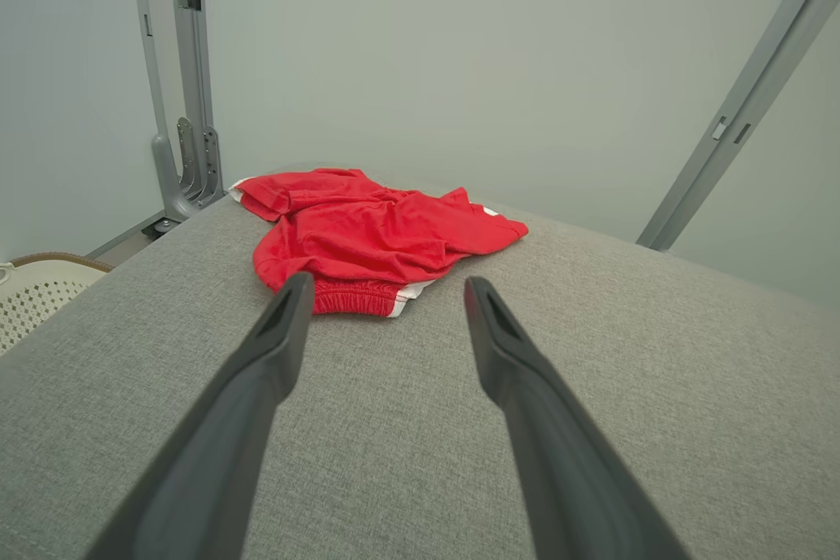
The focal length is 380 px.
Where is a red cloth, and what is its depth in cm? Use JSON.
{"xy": [379, 238], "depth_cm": 30.0}
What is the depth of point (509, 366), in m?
0.080
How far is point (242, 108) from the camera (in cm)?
72.4
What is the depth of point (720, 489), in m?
0.206
